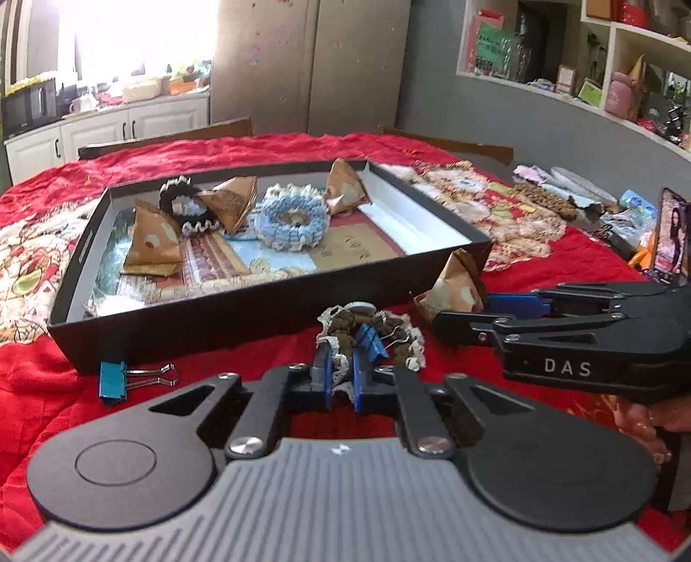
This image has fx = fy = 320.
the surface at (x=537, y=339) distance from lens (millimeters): 118
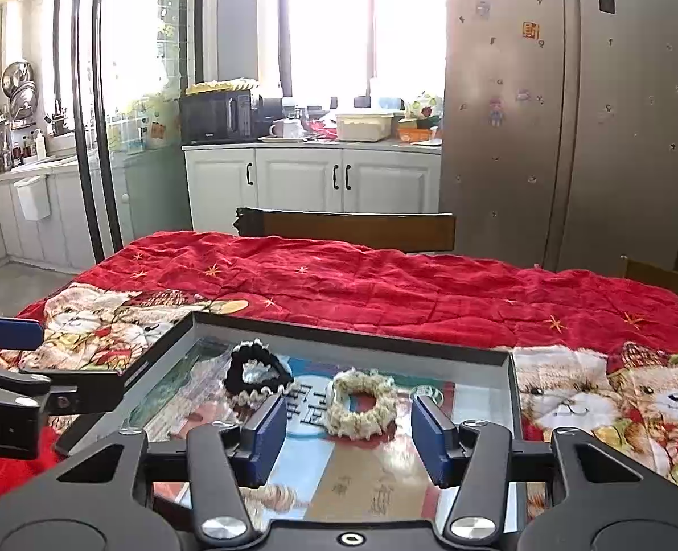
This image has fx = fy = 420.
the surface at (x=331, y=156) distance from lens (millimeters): 1864
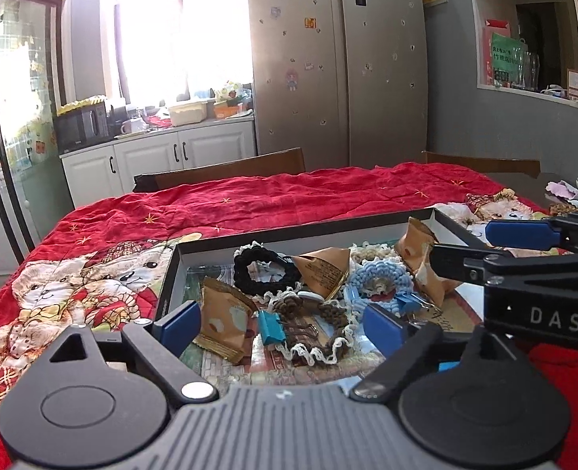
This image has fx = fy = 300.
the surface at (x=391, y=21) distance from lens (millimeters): 1130
